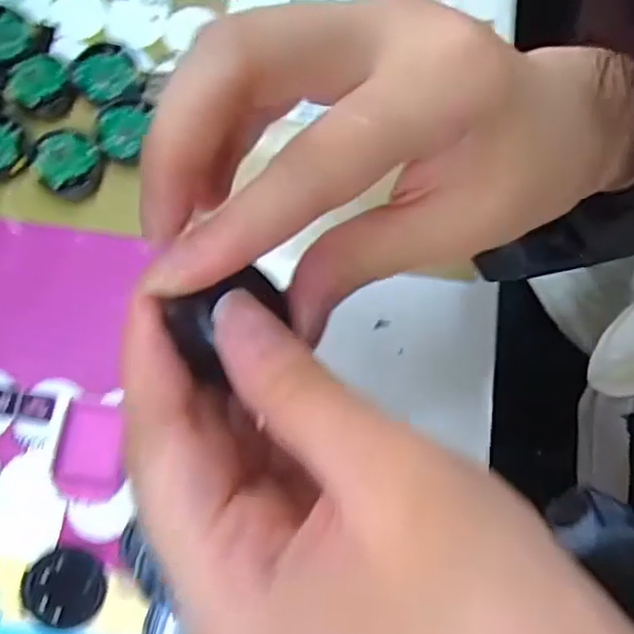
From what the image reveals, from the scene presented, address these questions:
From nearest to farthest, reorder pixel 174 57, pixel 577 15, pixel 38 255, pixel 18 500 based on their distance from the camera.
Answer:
1. pixel 18 500
2. pixel 38 255
3. pixel 174 57
4. pixel 577 15

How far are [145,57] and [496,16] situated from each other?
6.74 inches

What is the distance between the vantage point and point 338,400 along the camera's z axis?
12.4 centimetres

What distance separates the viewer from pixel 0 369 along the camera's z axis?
25.6cm

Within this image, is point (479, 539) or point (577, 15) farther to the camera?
point (577, 15)

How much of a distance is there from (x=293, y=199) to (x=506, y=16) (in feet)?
0.785

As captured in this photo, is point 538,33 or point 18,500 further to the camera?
point 538,33

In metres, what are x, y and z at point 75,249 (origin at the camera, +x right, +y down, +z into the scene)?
(-0.103, -0.029, 0.267)

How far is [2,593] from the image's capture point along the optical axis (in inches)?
9.13

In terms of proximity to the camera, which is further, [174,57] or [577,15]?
[577,15]

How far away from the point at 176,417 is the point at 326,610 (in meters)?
0.044

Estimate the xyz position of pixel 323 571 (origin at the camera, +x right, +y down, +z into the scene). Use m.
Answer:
(0.001, 0.043, 0.107)

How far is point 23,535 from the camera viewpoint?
238mm

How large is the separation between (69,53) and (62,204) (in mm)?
83

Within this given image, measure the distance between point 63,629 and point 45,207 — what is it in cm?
16.7

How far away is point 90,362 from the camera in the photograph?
258 mm

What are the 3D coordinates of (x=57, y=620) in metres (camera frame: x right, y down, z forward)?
(-0.095, 0.111, 0.230)

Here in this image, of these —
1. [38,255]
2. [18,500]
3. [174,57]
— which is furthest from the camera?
[174,57]

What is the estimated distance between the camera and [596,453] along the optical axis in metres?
0.279

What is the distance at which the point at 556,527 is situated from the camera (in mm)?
190

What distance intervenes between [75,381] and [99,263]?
0.165 ft

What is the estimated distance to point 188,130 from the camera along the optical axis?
4.81 inches

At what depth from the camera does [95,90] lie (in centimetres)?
28.1
